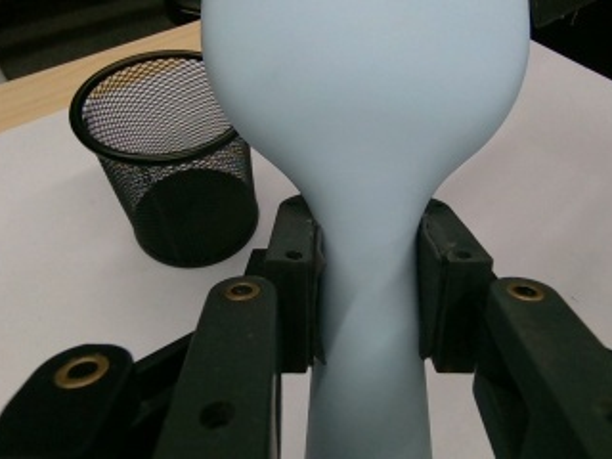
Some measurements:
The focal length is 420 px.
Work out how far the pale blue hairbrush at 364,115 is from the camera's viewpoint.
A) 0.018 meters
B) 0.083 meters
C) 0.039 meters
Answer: B) 0.083 meters
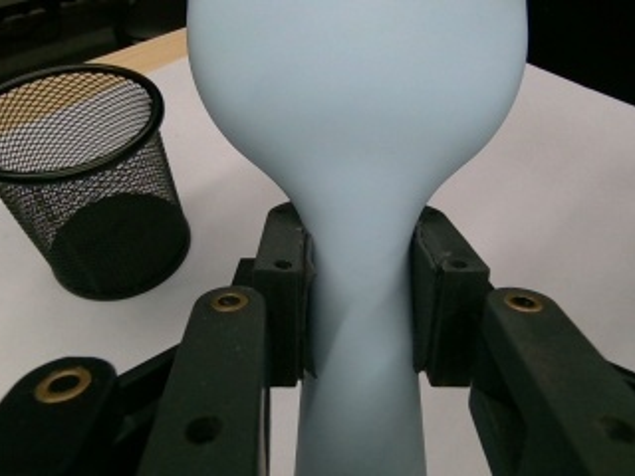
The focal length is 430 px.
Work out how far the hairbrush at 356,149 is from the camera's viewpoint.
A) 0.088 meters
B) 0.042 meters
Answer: A) 0.088 meters
